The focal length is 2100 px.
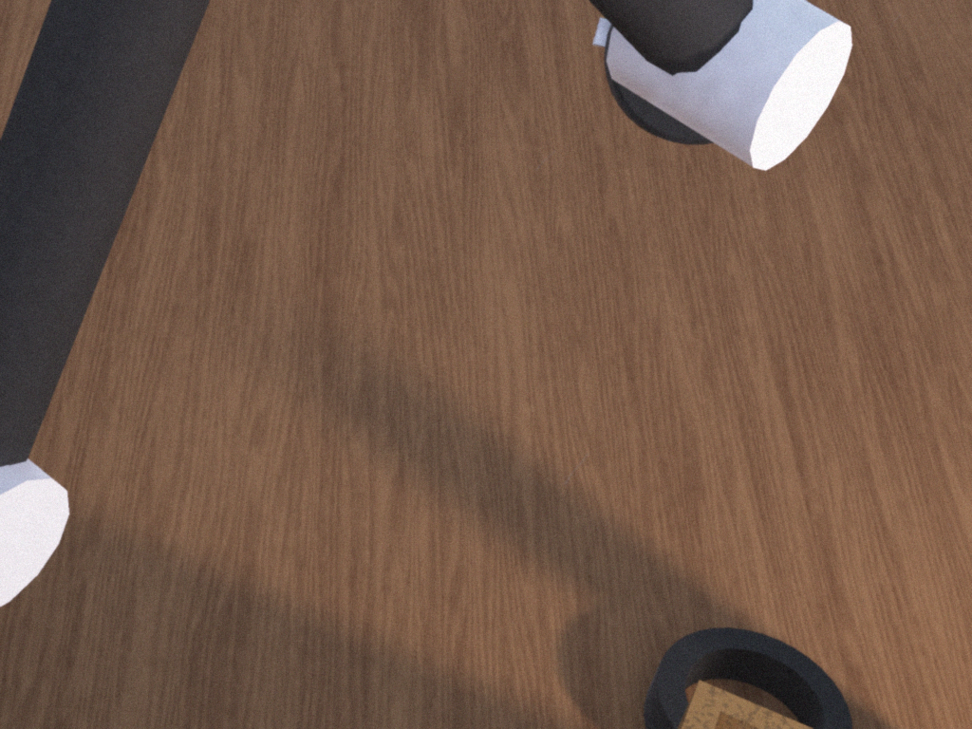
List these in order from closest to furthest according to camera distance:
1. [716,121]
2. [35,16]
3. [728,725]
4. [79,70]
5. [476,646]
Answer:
1. [79,70]
2. [716,121]
3. [728,725]
4. [476,646]
5. [35,16]

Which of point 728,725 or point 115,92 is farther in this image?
point 728,725

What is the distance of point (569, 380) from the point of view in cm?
131.1

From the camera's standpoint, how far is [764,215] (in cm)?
151.9

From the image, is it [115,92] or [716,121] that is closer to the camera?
[115,92]

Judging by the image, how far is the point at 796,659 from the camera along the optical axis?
3.704ft

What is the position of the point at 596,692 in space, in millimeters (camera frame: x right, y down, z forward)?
(58, 173, 1107)

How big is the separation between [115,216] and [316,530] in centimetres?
41.1

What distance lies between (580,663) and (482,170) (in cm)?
46.3

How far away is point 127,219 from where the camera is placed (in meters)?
1.328

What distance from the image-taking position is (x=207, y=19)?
1.541 metres

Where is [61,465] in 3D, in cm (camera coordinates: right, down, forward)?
(-23.0, 5.5, 114.1)

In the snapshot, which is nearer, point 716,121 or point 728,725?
point 716,121

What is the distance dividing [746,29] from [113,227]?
256 mm

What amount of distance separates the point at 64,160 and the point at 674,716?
482 mm

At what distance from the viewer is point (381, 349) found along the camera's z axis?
1288 mm

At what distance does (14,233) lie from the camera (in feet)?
2.485

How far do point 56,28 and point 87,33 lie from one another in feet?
0.046

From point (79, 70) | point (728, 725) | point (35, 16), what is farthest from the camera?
point (35, 16)

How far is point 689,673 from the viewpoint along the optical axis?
3.648 feet

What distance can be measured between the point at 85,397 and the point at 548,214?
394mm

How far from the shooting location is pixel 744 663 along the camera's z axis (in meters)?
1.131

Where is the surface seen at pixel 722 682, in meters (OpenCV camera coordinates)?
(0.128, 0.172, 1.136)
